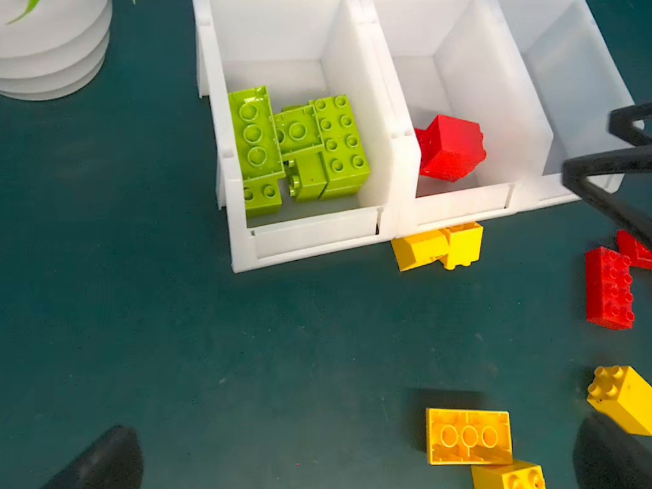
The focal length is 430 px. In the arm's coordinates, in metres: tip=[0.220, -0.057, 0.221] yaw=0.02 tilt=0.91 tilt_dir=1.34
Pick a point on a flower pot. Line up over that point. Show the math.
Flower pot: pixel (35, 60)
Going straight down, the gripper lands at: (247, 408)
Gap right in the picture ~ -0.144 m
Gap up in the picture ~ 0.179 m
Picture right, in the arm's axes = (cos(yaw), sin(yaw)) = (cos(0.02), sin(0.02)) = (1.000, 0.020)
Picture up, in the arm's axes = (-sin(yaw), cos(yaw)) = (-0.020, 1.000)
Move = gap right * picture right + gap up * picture up = -0.144 * (1.000, 0.020) + 0.179 * (-0.020, 1.000) = (-0.148, 0.176) m
New position = tip + move = (0.220, -0.057) + (-0.148, 0.176) = (0.072, 0.119) m
Distance to move = sqrt((-0.148)**2 + 0.176**2) = 0.230 m
Lined up before the move (within 0.02 m)? 0.230 >= 0.02, so no
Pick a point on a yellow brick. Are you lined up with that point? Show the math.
Yellow brick: pixel (623, 395)
Going straight down, the gripper lands at: (247, 408)
Gap right in the picture ~ 0.282 m
Gap up in the picture ~ 0.002 m
Picture right, in the arm's axes = (cos(yaw), sin(yaw)) = (cos(0.02), sin(0.02)) = (1.000, 0.020)
Picture up, in the arm's axes = (-sin(yaw), cos(yaw)) = (-0.020, 1.000)
Move = gap right * picture right + gap up * picture up = 0.282 * (1.000, 0.020) + 0.002 * (-0.020, 1.000) = (0.282, 0.008) m
New position = tip + move = (0.220, -0.057) + (0.282, 0.008) = (0.502, -0.049) m
Distance to move = sqrt(0.282**2 + 0.008**2) = 0.282 m
Lined up (within 0.02 m)? 0.282 >= 0.02, so no
